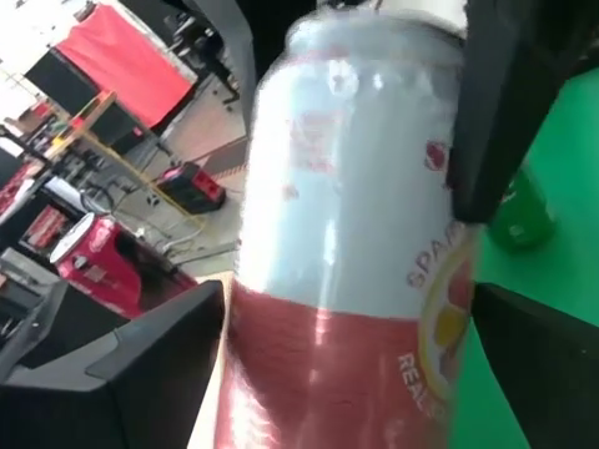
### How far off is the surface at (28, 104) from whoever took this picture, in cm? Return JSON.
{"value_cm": 454.1}

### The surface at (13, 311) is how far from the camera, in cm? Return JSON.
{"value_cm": 244.3}

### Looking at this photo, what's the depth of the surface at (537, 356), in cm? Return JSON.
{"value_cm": 7.9}

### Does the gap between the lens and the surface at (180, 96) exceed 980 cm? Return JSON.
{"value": false}

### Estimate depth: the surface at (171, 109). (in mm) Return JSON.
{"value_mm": 5212}

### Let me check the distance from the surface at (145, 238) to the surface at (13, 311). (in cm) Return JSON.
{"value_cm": 119.5}

